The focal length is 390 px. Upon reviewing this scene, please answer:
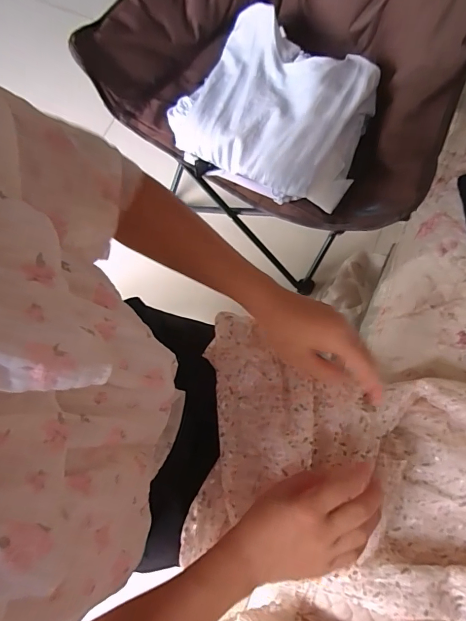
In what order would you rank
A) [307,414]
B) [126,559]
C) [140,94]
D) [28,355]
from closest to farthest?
[28,355]
[126,559]
[307,414]
[140,94]

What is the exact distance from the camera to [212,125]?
0.60 m

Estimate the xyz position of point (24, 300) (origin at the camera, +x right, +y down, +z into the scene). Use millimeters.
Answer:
(-109, -5, 207)

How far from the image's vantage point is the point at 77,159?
31.1cm

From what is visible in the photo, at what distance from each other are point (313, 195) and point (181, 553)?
49.4 cm

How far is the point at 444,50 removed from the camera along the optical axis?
571 millimetres

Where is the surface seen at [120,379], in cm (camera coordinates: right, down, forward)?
(-7.8, 4.8, 27.5)

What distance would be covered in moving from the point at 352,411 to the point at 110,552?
28.5 centimetres

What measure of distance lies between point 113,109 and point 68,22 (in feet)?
2.57

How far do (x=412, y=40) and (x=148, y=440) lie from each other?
70.2cm

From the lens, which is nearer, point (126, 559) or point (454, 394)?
point (126, 559)

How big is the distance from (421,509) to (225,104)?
622 mm

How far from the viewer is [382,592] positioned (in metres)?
0.39

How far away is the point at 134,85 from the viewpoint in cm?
66.2

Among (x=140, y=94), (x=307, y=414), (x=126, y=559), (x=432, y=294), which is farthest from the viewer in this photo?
(x=140, y=94)

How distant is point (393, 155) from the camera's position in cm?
59.5

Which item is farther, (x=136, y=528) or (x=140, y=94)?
(x=140, y=94)

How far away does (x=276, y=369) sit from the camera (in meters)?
0.47

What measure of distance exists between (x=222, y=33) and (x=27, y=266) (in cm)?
68.8

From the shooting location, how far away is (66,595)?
24.2cm

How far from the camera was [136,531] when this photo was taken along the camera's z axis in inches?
12.78

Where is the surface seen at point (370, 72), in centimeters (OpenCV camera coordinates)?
(21.9, -37.9, 61.3)

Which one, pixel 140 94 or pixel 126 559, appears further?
pixel 140 94
